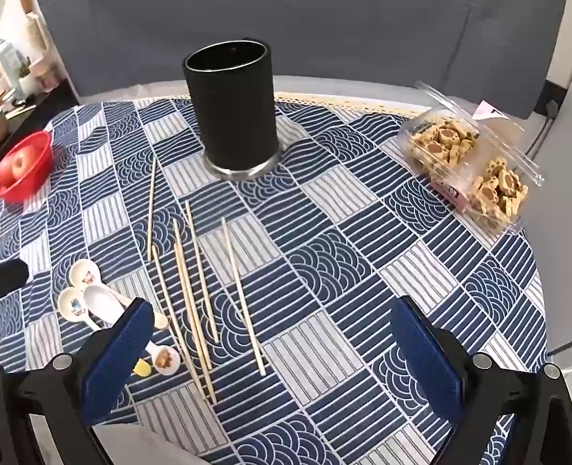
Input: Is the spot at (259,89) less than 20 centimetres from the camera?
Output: no
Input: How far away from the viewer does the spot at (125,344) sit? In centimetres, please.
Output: 8.1
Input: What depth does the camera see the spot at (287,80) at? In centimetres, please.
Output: 54.2
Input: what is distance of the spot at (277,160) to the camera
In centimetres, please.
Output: 41.1
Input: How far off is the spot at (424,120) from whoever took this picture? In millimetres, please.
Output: 404
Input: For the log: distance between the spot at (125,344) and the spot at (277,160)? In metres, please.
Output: 0.360
